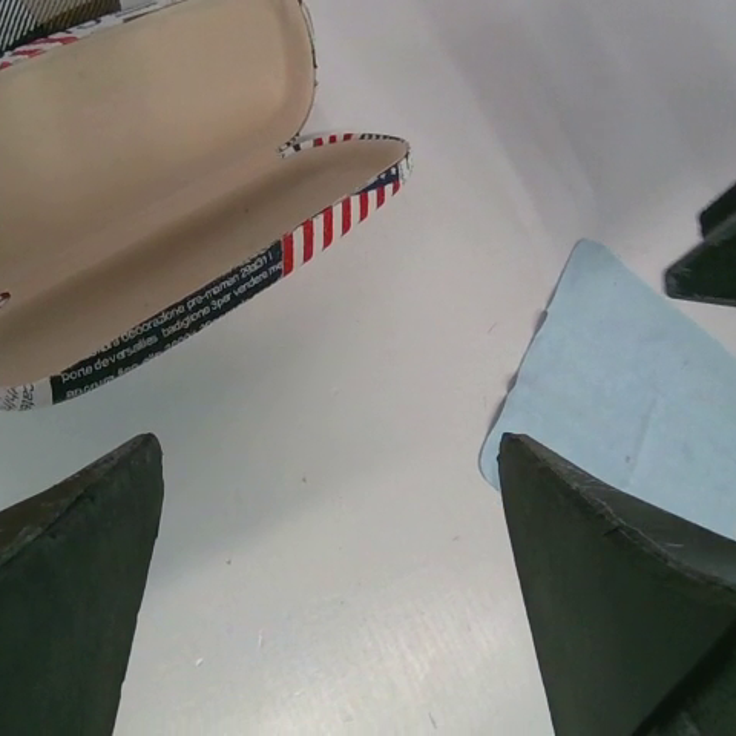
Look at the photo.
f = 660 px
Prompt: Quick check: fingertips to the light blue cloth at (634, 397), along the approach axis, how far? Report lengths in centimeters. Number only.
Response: 9.9

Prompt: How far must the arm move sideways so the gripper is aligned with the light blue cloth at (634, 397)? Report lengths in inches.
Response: 5.3 right

